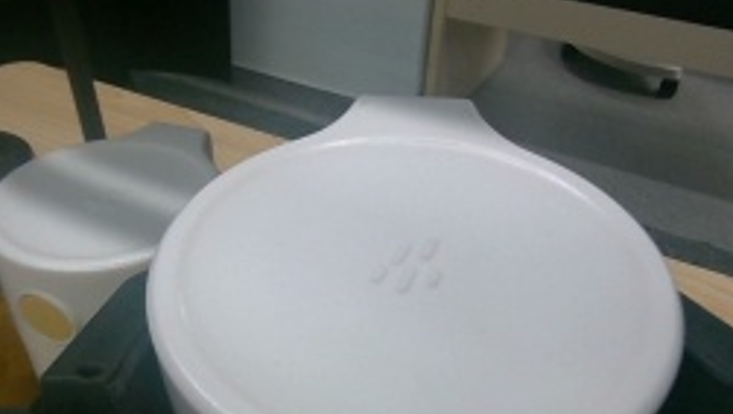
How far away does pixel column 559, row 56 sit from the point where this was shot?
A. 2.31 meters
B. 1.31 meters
A. 2.31 meters
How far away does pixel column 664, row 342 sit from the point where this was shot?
0.06 meters
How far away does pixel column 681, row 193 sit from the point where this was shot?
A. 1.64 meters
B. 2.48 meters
A. 1.64 meters
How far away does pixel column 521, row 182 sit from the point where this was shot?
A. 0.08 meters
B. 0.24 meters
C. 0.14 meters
A. 0.08 meters
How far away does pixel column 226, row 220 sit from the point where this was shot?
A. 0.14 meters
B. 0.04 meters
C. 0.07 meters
C. 0.07 meters
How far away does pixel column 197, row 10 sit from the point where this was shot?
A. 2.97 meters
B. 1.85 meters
B. 1.85 meters
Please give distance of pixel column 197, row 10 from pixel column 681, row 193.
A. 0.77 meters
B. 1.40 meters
B. 1.40 meters
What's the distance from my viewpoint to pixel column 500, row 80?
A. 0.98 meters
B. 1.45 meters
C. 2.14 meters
C. 2.14 meters
